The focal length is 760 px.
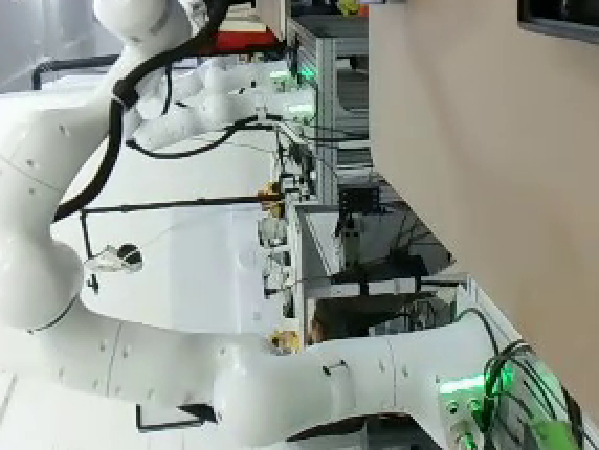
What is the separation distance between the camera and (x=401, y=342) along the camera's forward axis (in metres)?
1.020

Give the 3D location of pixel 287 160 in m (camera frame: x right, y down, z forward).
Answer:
(-0.048, -0.266, 3.100)

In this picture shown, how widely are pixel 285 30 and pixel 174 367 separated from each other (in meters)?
1.724

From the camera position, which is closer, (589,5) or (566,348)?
(589,5)

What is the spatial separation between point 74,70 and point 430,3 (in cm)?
427.2

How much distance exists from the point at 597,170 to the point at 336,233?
8.773 feet

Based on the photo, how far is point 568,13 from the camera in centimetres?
45.0

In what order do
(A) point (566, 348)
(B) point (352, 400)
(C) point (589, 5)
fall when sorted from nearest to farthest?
(C) point (589, 5) < (A) point (566, 348) < (B) point (352, 400)

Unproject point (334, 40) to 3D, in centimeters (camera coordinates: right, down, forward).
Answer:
(11.2, -61.9, 249.2)

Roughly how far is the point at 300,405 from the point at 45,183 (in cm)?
41.6

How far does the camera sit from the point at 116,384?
3.006ft

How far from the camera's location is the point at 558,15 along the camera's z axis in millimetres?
455

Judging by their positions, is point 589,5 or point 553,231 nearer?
point 589,5

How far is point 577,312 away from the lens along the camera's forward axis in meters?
0.482

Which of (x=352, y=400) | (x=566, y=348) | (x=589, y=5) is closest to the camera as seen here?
(x=589, y=5)

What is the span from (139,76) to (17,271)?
11.81 inches

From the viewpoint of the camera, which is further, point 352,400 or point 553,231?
point 352,400

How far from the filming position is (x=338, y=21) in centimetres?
287.4

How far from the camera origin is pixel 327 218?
312.8 centimetres

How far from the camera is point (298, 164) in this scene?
301.2 centimetres

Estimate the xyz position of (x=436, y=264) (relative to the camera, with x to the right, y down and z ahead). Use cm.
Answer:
(59.3, 17.1, 324.2)

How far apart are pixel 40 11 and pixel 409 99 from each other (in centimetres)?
545.1

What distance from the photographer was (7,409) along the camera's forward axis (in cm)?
413.8
